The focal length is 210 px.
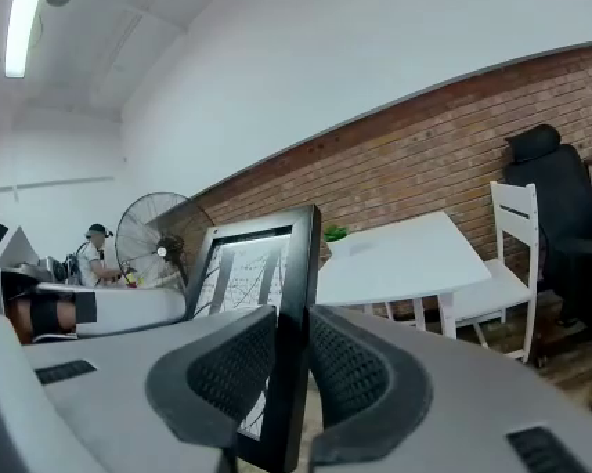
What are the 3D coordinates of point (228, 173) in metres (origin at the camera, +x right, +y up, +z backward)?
(-0.545, 0.501, -1.593)

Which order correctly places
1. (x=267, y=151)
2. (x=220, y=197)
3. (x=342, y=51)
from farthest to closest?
(x=220, y=197) → (x=267, y=151) → (x=342, y=51)

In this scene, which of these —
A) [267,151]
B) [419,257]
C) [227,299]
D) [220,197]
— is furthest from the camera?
[220,197]

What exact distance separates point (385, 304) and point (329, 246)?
766 mm

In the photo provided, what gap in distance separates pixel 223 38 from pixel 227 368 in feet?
7.03

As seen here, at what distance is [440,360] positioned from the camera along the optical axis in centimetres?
5.8

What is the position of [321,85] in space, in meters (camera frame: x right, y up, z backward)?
(0.163, 0.918, -1.077)

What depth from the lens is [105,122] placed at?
2.13 m

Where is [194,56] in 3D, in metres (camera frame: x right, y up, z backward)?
(-0.968, 1.669, -1.417)

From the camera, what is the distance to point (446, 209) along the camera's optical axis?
110.3 cm

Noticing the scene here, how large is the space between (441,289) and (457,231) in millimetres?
419

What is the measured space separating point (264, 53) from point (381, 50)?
816mm

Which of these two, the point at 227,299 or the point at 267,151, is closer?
the point at 227,299

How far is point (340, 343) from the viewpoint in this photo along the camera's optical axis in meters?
0.09

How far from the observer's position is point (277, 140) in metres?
1.32

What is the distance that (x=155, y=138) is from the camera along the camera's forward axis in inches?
77.30

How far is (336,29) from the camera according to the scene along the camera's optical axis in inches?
35.92

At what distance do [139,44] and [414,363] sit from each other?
9.540ft

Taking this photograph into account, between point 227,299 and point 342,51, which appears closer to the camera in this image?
point 227,299

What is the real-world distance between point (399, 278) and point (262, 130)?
4.173 feet

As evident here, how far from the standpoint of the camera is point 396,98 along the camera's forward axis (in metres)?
0.93

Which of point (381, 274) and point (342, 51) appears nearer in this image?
point (381, 274)

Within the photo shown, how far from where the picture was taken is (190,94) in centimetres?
155.9
